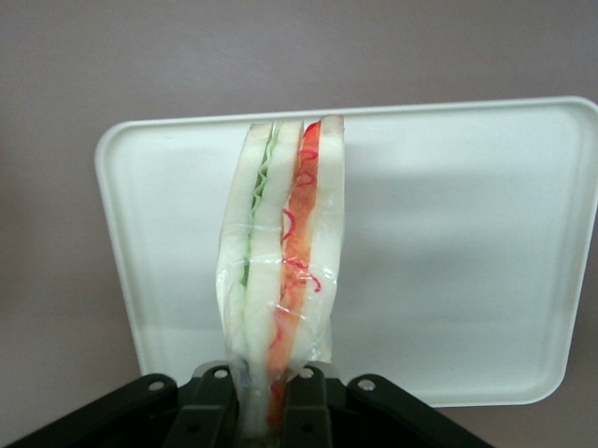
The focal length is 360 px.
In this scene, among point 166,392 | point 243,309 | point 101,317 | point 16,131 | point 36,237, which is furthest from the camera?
point 101,317

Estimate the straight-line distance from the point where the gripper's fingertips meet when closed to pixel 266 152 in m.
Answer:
0.089

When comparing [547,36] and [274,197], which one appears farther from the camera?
[547,36]

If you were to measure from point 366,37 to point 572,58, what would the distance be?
14.5 centimetres

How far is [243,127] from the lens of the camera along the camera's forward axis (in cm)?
27.3

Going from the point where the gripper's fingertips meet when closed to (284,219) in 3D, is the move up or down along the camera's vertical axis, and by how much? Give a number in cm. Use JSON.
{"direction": "up", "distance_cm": 5.6}

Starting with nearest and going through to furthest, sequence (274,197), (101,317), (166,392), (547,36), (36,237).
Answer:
(166,392), (274,197), (547,36), (36,237), (101,317)

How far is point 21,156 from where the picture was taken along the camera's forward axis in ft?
0.932

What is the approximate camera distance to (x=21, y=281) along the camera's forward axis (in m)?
0.316

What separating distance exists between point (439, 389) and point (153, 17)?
1.275 ft

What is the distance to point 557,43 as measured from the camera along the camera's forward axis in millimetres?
251

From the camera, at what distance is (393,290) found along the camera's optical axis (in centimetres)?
30.8

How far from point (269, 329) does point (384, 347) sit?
0.226 metres

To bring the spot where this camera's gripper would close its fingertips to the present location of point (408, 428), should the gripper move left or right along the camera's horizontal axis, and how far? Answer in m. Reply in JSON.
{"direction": "right", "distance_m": 0.039}

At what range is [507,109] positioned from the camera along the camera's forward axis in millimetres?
265

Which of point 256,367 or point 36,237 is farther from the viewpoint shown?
point 36,237

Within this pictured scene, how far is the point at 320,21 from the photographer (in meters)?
0.251

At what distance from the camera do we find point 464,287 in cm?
30.6

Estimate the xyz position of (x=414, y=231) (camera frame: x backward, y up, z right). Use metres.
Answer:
(-0.293, -0.002, 0.091)

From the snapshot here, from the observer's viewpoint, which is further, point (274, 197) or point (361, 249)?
point (361, 249)

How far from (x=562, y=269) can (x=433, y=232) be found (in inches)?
4.49

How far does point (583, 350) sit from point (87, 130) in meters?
0.457

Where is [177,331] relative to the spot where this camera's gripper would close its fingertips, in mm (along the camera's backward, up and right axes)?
(-163, -41, -100)

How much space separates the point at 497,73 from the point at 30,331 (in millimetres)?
447

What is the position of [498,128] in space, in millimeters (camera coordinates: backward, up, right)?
(-268, 75, 147)

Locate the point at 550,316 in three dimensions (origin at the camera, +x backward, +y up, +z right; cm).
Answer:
(-31.2, -7.6, 21.6)

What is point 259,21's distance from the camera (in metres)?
0.252
